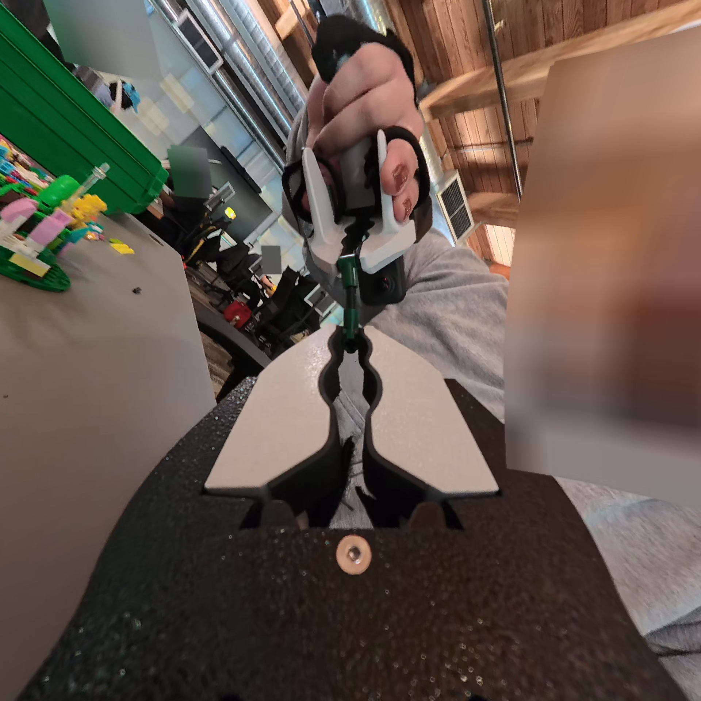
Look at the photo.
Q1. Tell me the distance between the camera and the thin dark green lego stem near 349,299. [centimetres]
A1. Its depth is about 13.5 cm.

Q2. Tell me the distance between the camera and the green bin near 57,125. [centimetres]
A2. Its depth is about 42.4 cm.

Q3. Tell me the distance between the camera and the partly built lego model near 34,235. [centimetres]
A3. Its depth is about 17.7 cm.

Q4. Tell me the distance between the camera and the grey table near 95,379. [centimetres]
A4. Its depth is about 16.9 cm.

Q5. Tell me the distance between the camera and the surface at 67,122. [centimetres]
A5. Its depth is about 42.7 cm.

